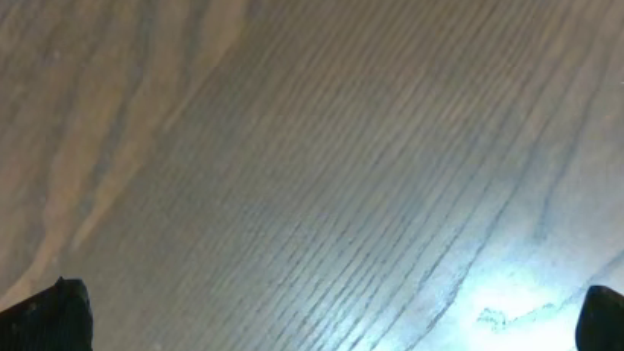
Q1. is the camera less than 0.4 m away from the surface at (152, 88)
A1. yes

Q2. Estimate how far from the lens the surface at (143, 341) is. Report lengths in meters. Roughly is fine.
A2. Roughly 0.26 m.

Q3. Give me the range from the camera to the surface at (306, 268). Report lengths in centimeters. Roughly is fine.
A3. Close to 25 cm.

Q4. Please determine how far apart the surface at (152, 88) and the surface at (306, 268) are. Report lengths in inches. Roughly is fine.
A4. Somewhere around 5 in.

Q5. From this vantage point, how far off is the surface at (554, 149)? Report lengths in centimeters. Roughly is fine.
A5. It's 24 cm away.

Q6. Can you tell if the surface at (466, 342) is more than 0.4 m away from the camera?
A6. no

